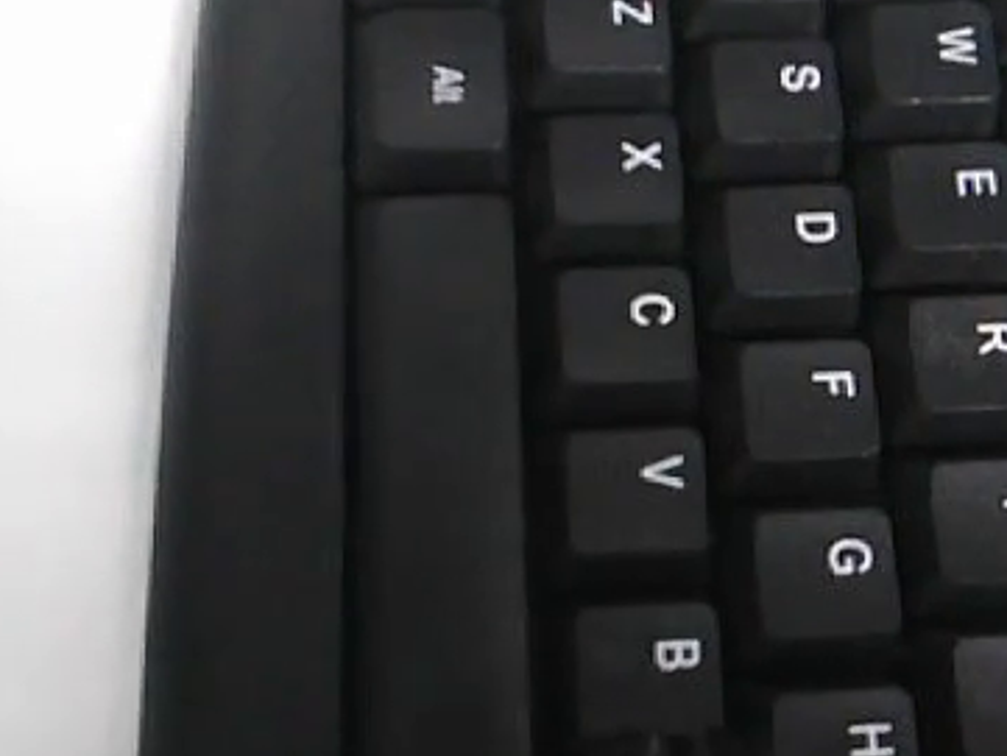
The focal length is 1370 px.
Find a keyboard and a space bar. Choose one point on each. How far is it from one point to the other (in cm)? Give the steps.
Keyboard: pixel (863, 336), depth: about 15.2 cm
Space bar: pixel (442, 634), depth: about 13.7 cm
Offset in the image plane: about 5.4 cm
Depth offset = 15.2 - 13.7 = 1.5 cm
Straight-line distance = sqrt(offset in the image plane^2 + depth offset^2) = sqrt(5.4^2 + 1.5^2) = 5.6 cm
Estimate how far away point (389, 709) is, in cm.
13.4
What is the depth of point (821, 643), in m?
0.138
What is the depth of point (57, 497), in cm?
15.4
